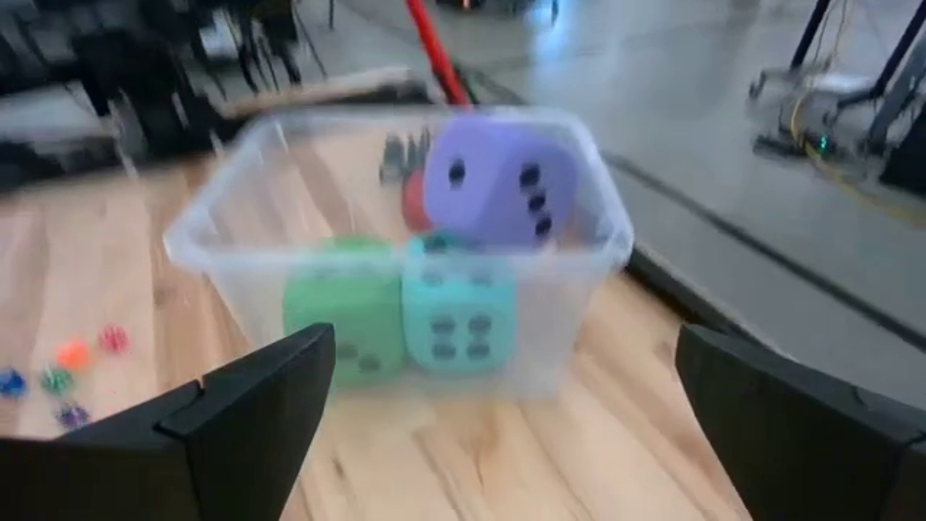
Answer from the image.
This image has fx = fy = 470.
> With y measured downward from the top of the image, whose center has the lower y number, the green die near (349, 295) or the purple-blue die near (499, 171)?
the purple-blue die
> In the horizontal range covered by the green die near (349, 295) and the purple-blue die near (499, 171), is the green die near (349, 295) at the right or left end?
left
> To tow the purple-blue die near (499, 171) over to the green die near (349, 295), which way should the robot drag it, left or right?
left
